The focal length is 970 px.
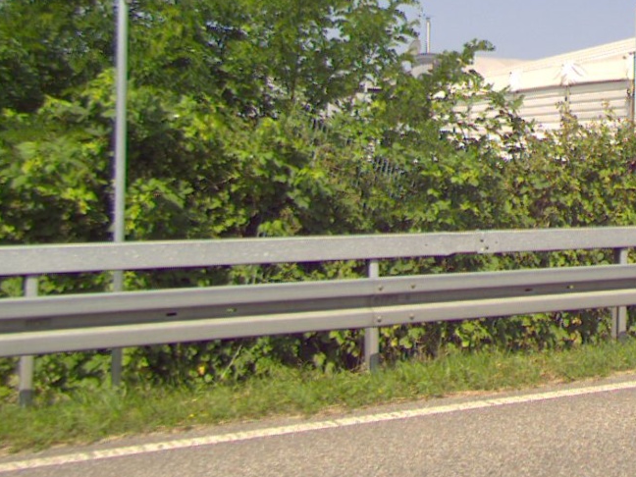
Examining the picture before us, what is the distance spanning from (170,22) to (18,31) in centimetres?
118

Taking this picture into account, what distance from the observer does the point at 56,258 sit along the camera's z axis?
603 centimetres

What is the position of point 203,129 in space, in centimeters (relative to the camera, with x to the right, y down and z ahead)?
(-80, -78, 749)

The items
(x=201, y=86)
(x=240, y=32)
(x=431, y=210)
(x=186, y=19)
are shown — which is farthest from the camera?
(x=240, y=32)

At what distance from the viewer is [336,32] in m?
9.20

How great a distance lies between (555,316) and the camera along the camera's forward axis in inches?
354

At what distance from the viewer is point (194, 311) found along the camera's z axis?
5.98 metres

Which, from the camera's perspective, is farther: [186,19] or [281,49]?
[281,49]

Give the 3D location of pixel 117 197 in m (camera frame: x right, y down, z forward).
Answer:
(-1.44, -0.31, 7.86)

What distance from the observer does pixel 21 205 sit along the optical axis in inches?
292

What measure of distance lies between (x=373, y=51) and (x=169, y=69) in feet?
6.28

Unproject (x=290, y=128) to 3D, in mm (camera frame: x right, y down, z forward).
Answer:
(-206, -867, 8150)

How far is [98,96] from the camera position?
7.51m

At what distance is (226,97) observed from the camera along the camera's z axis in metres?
9.04

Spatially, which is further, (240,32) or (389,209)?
(240,32)

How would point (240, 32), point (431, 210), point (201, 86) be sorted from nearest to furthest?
point (431, 210) → point (201, 86) → point (240, 32)

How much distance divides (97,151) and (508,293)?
3.31 metres

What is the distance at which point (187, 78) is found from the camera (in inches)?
352

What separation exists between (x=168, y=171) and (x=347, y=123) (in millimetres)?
1843

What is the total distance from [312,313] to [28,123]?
9.18 ft

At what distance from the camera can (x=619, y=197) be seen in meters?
8.87

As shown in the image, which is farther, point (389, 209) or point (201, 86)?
point (201, 86)

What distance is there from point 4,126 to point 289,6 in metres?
2.74
